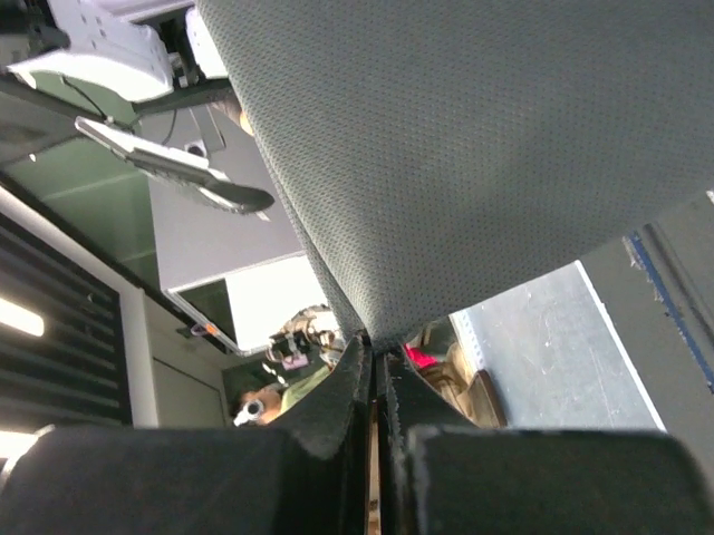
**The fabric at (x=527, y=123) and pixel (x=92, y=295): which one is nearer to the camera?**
The fabric at (x=527, y=123).

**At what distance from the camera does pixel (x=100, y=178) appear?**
2.89 m.

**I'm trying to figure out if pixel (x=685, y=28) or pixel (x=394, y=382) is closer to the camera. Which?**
Pixel (x=394, y=382).

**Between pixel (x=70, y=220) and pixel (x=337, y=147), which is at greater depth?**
Pixel (x=70, y=220).

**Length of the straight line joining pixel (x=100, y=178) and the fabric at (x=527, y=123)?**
3.20 m.

